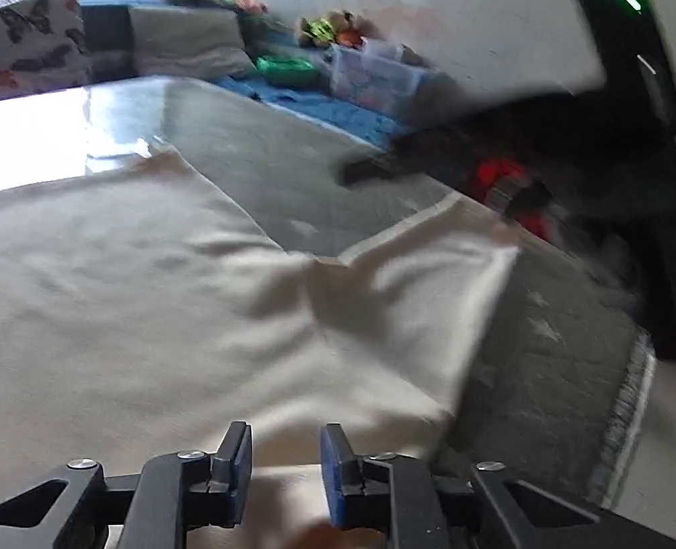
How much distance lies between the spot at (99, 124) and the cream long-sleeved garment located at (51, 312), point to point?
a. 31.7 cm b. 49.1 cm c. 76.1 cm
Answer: a
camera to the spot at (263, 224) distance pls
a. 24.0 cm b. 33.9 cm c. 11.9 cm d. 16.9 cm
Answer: b
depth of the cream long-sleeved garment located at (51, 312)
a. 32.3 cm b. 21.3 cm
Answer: b
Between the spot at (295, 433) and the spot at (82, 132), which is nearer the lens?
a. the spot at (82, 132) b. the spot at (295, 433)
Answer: b
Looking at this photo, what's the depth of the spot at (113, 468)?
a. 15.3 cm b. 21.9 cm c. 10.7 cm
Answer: a
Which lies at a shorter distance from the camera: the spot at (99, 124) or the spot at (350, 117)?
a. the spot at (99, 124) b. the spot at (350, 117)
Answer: a
